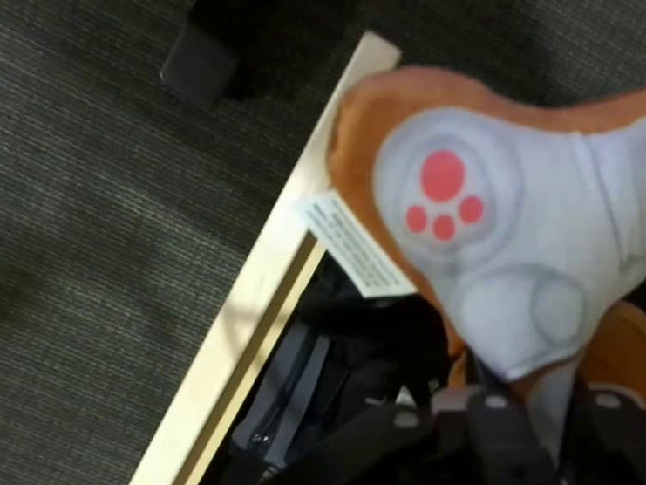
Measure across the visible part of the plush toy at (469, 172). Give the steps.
Real span ≈ 7.3 cm
Edge pixels: (345, 96), (643, 278)
Apparent span = sqrt((643 - 345)^2 + (278 - 96)^2) = 349 px
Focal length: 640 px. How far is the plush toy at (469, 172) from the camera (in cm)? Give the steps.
Distance = focal length * real span / apparent span = 640 * 7.3 / 349 = 13.4 cm
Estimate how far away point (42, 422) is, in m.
1.02
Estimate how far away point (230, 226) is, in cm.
97.2
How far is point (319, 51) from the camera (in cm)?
91.8
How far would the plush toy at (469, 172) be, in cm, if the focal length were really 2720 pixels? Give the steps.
Distance = focal length * real span / apparent span = 2720 * 7.3 / 349 = 56.9 cm
